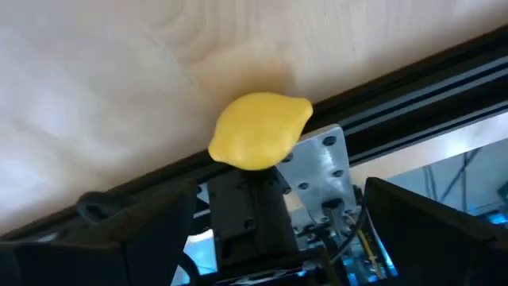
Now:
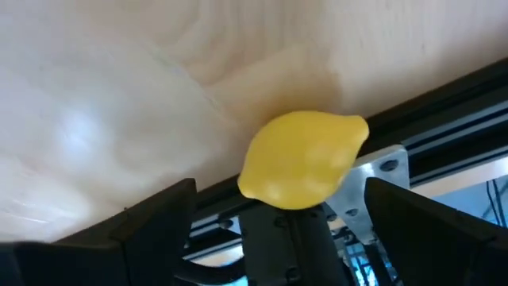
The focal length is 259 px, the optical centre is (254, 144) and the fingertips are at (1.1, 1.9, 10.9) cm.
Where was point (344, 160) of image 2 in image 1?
[292, 131]
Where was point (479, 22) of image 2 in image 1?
[392, 32]
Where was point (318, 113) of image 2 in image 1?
[276, 92]
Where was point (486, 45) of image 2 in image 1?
[400, 50]
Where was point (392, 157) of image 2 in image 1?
[331, 134]
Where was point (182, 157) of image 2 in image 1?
[160, 131]
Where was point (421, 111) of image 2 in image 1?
[355, 99]
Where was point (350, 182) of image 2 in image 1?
[300, 156]
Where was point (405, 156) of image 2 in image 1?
[341, 134]
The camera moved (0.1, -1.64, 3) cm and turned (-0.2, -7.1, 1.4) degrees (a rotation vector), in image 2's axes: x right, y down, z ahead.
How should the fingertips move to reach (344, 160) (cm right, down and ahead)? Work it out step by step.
In image 1: (292, 131)
Lens distortion: small
With the camera's turn undone = (292, 131) rotated by (0.2, 7.1, -1.4) degrees = (325, 128)
Disparity in y = 128 - 160 = -32 px
Pixels from centre = 128 - 144 = -16 px
Depth = (focal length × move down - pixels from centre × move ahead) / disparity = (259 × (-1.64) - (-16) × 3) / (-32) = (-424.76 - (-48)) / (-32) = -376.76 / (-32) = 11.8 cm
Right of the camera = (x - centre x) × depth / focal length = (344 - 254) × 11.8 / 259 = 4.1 cm
Down from the camera = (y - centre y) × depth / focal length = (160 - 144) × 11.8 / 259 = 0.7 cm
Offset = (right, down, depth) - fingertips = (4.1, 0.7, 11.8) - (1.1, 1.9, 10.9) = (3.0, -1.2, 0.9) cm
If I closed now, would that point be between the fingertips? maybe
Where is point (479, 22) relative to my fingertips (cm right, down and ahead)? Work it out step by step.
In image 1: (392, 32)
Lens distortion: small
With the camera's turn undone = (392, 32) rotated by (0.2, 7.1, -1.4) degrees = (434, 18)
Disparity in x = 434 - 479 = -45 px
Pixels from centre = 434 - 254 = 180 px
Depth = (focal length × move right - pixels from centre × move ahead) / disparity = (259 × 0.1 - 180 × 3) / (-45) = (25.9 - 540) / (-45) = -514.1 / (-45) = 11.4 cm
Right of the camera = (x - centre x) × depth / focal length = (479 - 254) × 11.4 / 259 = 9.9 cm
Down from the camera = (y - centre y) × depth / focal length = (22 - 144) × 11.4 / 259 = -5.4 cm
Offset = (right, down, depth) - fingertips = (9.9, -5.4, 11.4) - (1.1, 1.9, 10.9) = (8.8, -7.3, 0.5) cm
If I closed now, would that point be between the fingertips? no
